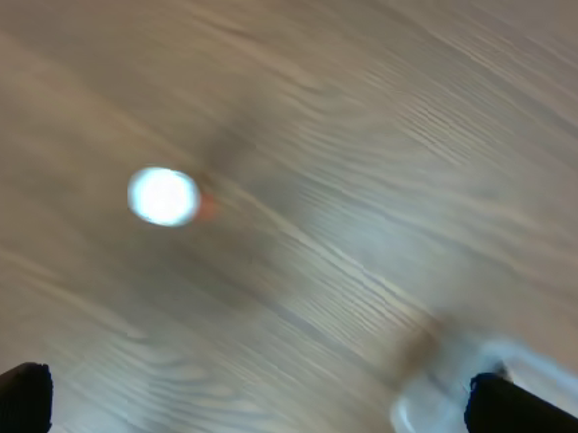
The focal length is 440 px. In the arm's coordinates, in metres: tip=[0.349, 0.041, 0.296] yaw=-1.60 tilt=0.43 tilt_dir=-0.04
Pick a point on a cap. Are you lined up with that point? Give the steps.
Cap: at (162, 196)
Going straight down, the gripper lands at: (255, 263)
Offset right in the picture ≈ -0.057 m
Offset up in the picture ≈ 0.052 m
Picture right, in the arm's axes = (cos(yaw), sin(yaw)) = (cos(-1.60), sin(-1.60)) = (-0.029, -1.000)
Picture up, in the arm's axes = (-sin(yaw), cos(yaw)) = (1.000, -0.029)
Move = offset right · picture right + offset up · picture up = -0.057 · (-0.029, -1.000) + 0.052 · (1.000, -0.029) = (0.054, 0.055) m
Target = tip + move = (0.349, 0.041) + (0.054, 0.055) = (0.403, 0.096) m
Length of the move = √(0.054² + 0.055²) = 0.077 m
Lined up (within 0.02 m)? 0.077 ≥ 0.02, so no
